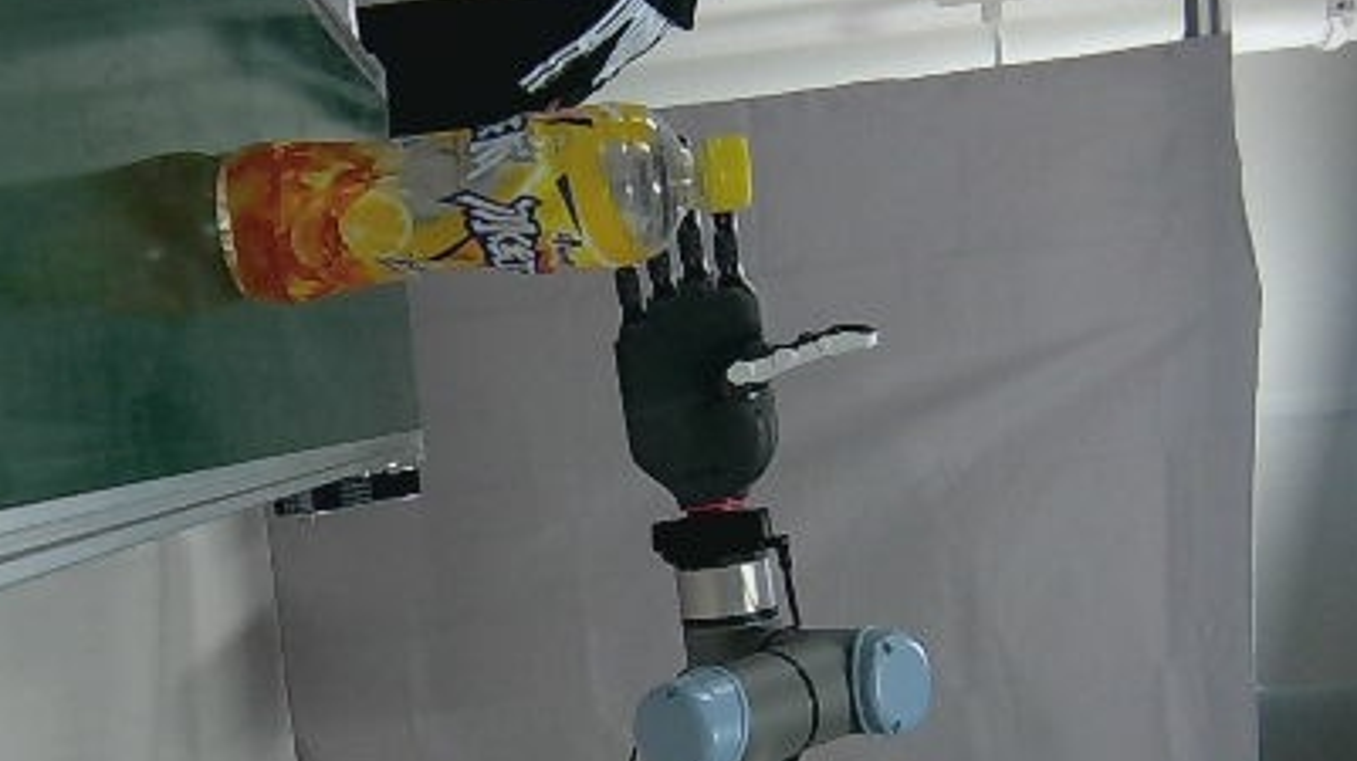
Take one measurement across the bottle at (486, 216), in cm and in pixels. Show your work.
Actual span ≈ 5.7 cm
Edges: (477, 131), (492, 269)
Span in pixels = √((492 - 477)² + (269 - 131)²) = 139 px
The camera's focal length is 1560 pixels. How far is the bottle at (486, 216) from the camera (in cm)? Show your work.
Depth = focal length × actual span / span in pixels = 1560 × 5.7 / 139 = 64.0 cm
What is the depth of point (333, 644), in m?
1.525
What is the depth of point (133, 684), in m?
1.083
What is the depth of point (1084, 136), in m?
1.394
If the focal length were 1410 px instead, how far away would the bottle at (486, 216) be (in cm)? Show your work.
Depth = focal length × actual span / span in pixels = 1410 × 5.7 / 139 = 57.8 cm
